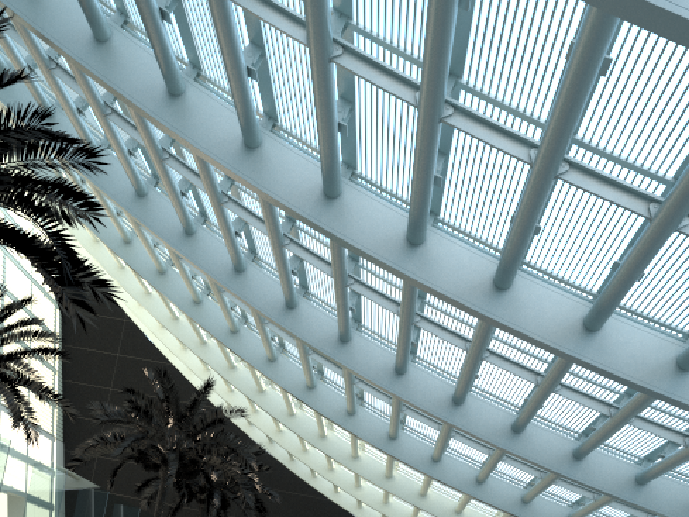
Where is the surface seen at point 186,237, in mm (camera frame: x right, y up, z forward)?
(-2382, 304, 18974)

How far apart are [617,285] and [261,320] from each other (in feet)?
37.7

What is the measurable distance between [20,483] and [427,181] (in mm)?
7526

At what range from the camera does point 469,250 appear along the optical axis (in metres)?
12.4

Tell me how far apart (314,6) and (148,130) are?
6.63 meters

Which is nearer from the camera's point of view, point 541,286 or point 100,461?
point 541,286

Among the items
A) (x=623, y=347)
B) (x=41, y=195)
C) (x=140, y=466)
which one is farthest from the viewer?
(x=140, y=466)

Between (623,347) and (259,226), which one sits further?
(259,226)

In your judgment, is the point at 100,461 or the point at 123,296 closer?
the point at 123,296

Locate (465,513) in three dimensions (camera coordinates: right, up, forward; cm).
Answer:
(298, -611, 2959)

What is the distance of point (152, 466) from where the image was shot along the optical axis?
30768mm

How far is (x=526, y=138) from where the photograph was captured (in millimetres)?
9545

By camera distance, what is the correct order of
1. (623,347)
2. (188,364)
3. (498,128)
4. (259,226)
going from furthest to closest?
1. (188,364)
2. (259,226)
3. (623,347)
4. (498,128)

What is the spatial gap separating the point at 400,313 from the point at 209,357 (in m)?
16.3

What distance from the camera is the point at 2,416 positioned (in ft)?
118

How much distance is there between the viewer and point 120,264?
3130 cm

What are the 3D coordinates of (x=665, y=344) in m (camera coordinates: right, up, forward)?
(3.08, -0.84, 12.12)

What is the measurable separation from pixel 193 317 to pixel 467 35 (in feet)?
54.0

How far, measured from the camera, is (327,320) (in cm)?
1854

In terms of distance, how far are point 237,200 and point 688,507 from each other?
306 inches

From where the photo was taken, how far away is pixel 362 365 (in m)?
18.3

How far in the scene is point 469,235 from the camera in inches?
495

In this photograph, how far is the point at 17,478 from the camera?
15.3m
